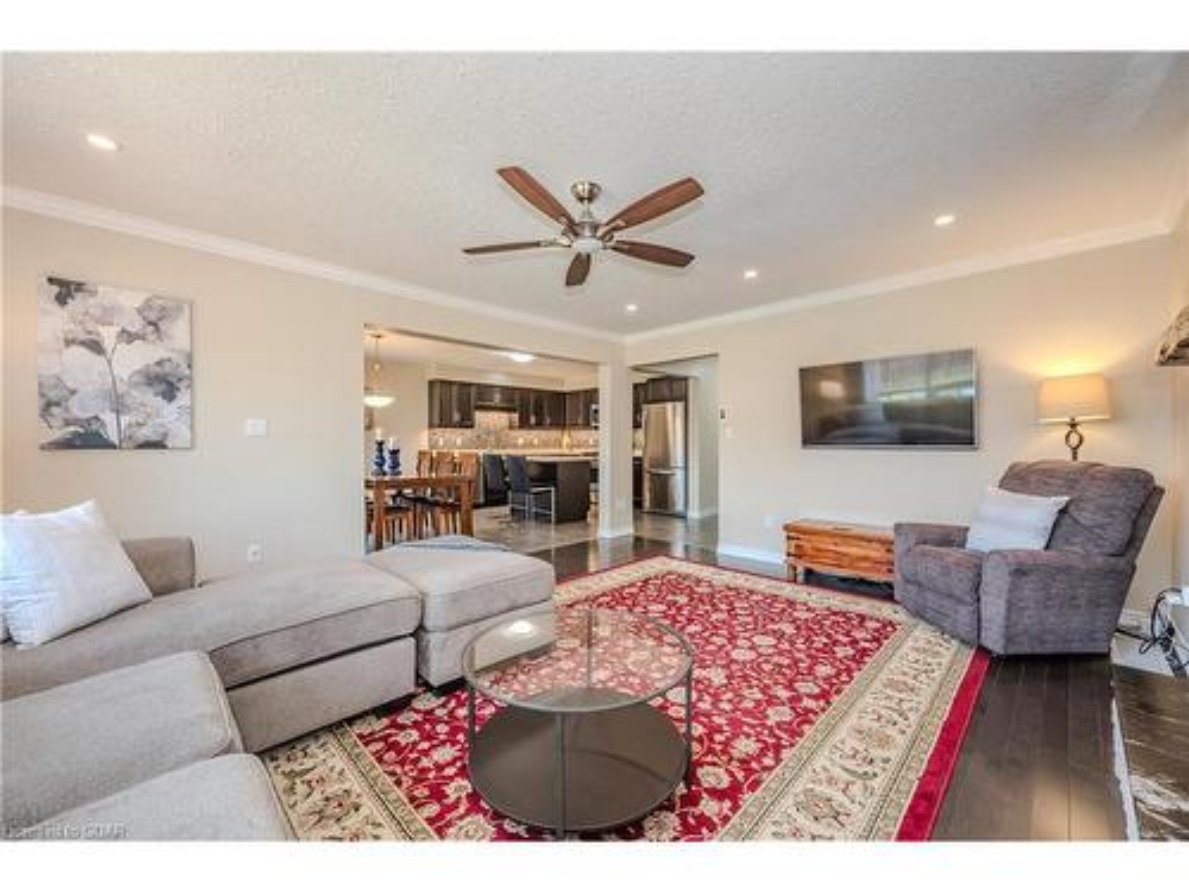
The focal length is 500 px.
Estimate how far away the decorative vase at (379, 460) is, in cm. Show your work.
Edge pixels: (380, 439), (379, 476)
Actual size: about 34.2 cm
Size in pixels = sqrt((380 - 379)^2 + (476 - 439)^2) = 37 px
Distance from the camera = focal length * actual size / size in pixels = 500 * 34.2 / 37 = 462.2 cm
